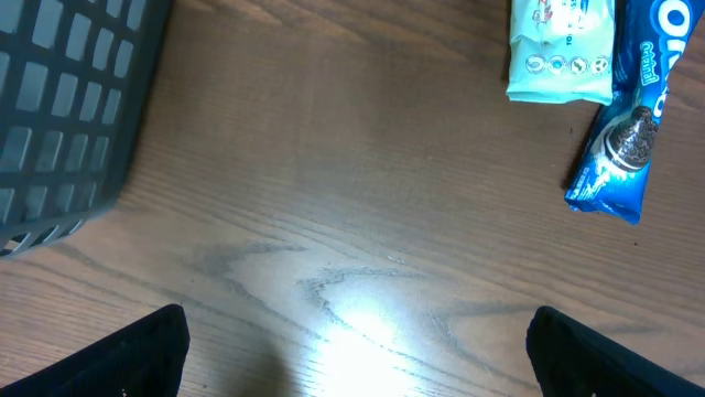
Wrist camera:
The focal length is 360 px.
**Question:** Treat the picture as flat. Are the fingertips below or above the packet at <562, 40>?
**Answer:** Below.

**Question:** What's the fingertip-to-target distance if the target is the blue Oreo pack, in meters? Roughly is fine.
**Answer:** 0.30 metres.

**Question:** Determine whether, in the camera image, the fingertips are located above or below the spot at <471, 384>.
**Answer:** Above.

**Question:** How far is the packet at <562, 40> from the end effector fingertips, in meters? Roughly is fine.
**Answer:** 0.27 metres.

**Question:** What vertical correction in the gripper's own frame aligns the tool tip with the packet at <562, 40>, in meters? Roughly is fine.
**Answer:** Up by 0.06 metres.

